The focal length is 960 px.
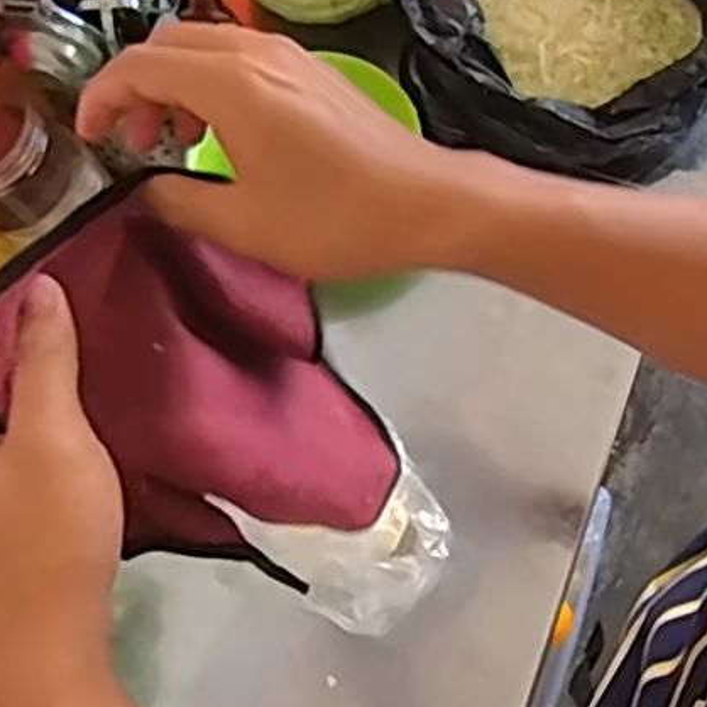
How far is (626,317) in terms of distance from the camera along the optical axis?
37.1cm

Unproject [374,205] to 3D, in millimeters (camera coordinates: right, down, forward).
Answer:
(9, -57, 363)

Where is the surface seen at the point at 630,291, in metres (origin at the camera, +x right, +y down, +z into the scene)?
(0.107, -0.024, 0.360)

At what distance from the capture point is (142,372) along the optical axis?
40.5 cm

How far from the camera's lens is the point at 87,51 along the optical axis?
64.3 cm

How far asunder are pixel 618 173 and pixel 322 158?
448 mm

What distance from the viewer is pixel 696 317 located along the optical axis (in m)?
0.360

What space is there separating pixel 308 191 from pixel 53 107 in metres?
0.425

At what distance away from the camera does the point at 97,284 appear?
379 millimetres

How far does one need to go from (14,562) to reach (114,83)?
6.84 inches

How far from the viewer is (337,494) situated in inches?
20.38

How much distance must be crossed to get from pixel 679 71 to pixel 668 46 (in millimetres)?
75

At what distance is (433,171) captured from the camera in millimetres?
358

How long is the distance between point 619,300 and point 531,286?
1.40 inches

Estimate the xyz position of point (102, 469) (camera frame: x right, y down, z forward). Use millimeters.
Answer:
(-84, 39, 355)

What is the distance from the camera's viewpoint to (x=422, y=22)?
693 mm

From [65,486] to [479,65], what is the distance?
0.464 metres

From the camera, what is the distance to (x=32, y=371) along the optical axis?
1.138ft
